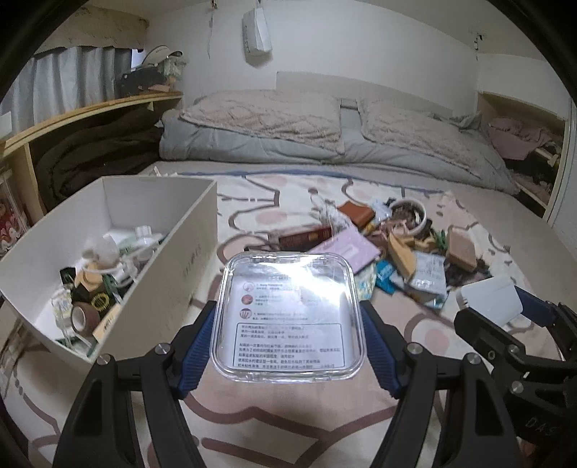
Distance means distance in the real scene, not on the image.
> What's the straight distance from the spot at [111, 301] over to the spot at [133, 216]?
Around 204 mm.
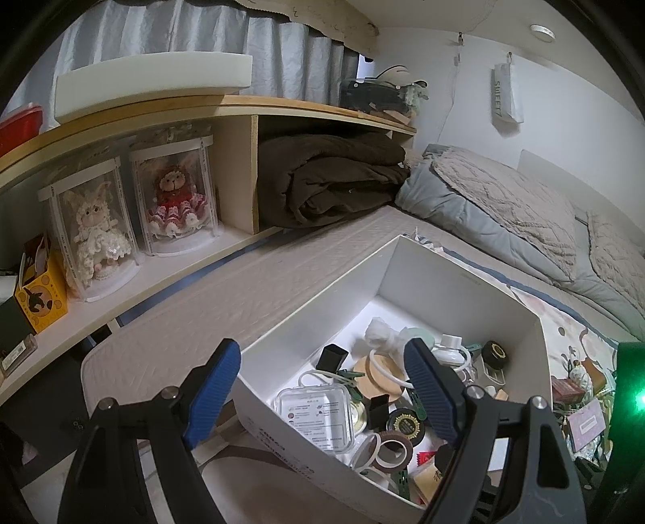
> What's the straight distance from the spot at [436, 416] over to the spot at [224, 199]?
Around 549 mm.
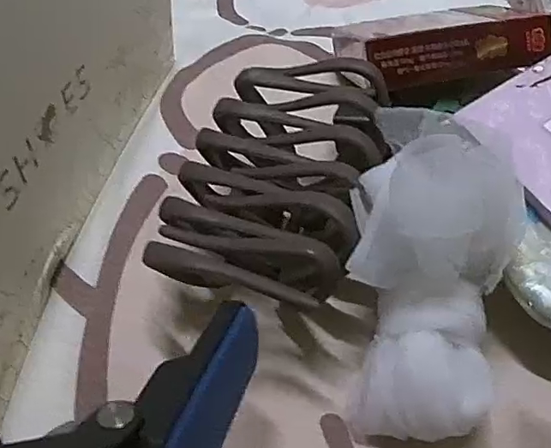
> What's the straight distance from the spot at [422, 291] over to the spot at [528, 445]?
Around 56 mm.
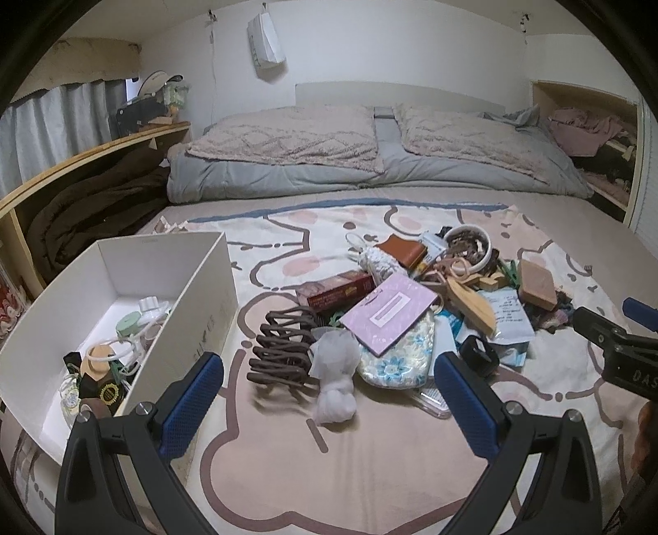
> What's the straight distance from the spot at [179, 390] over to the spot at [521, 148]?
Around 1259 mm.
